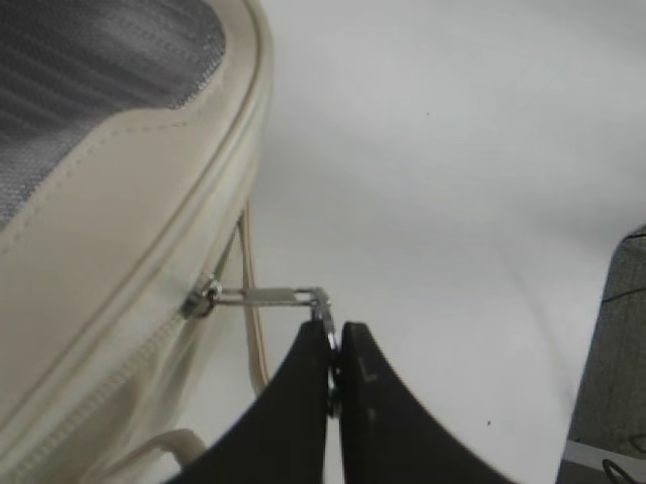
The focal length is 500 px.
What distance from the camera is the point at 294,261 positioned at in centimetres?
24.8

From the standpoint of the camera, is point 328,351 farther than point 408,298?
No

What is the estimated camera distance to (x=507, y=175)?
0.294 metres

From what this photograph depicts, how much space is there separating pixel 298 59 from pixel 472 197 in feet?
0.447

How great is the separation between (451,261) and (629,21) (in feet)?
0.878

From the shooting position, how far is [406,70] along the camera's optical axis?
0.322 metres

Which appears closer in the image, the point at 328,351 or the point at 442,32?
the point at 328,351

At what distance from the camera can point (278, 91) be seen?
0.975 ft

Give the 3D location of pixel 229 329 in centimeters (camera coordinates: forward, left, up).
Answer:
(23.0, 4.3, -4.8)

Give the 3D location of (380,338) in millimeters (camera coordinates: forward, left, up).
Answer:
(237, -27, -54)

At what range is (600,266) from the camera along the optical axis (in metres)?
0.274

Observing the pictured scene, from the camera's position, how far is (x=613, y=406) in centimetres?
108.9

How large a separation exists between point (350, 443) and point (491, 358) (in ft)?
0.555

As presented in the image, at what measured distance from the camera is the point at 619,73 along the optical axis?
0.351 meters

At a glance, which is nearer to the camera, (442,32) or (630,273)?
(442,32)

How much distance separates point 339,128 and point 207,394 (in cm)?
16.2

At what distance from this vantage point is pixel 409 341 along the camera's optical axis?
238mm

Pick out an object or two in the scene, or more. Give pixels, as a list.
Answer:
- zipper [96, 398]
- slider [200, 298]
